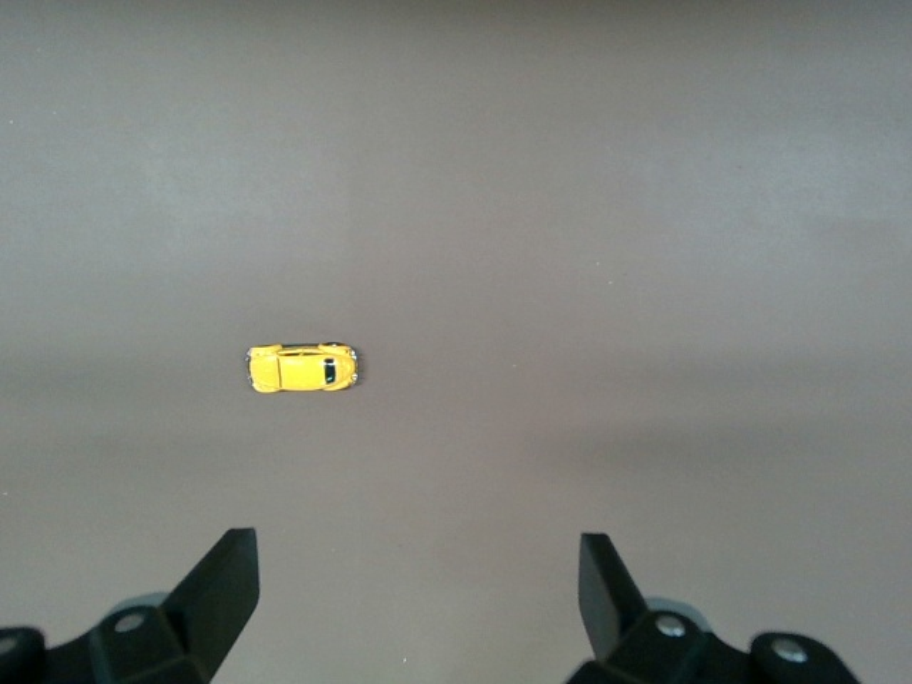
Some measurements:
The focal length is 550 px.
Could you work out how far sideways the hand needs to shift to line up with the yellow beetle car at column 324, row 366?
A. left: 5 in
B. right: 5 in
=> A. left: 5 in
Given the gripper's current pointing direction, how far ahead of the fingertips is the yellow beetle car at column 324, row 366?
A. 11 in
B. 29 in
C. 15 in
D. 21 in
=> C. 15 in
